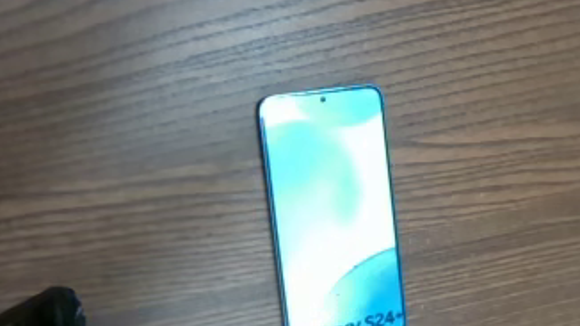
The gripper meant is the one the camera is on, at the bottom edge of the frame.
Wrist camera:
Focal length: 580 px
### From the jaws, how far left or right is the phone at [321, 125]? I need it in m.
Left by 0.027 m.

### Guess how far the phone is from the lens. I need it in m.
0.338 m.

